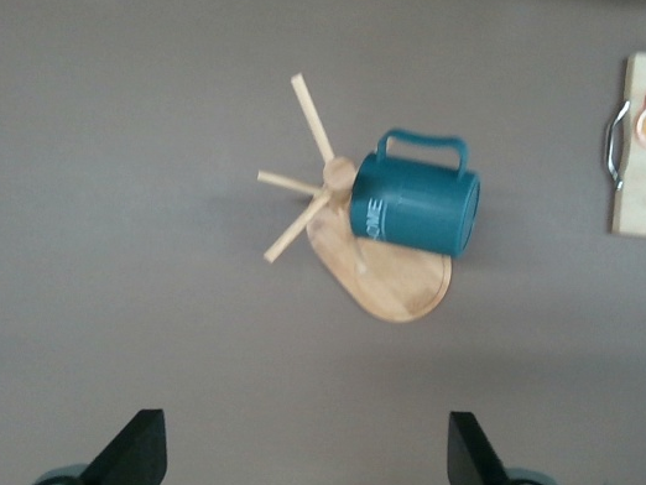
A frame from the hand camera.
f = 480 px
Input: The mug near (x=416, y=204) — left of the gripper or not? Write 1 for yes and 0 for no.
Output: 0
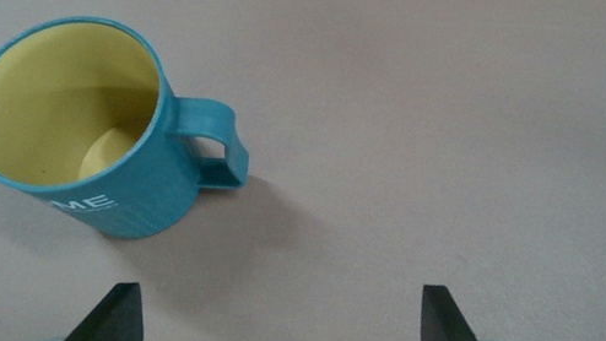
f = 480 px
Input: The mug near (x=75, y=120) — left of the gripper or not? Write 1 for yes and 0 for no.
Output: 1
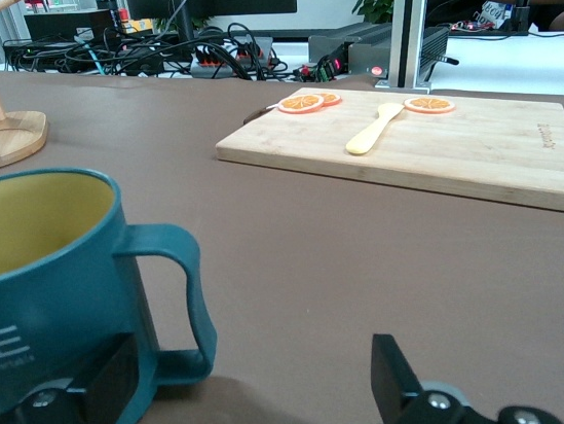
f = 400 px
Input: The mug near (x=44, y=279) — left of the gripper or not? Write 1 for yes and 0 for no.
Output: 1
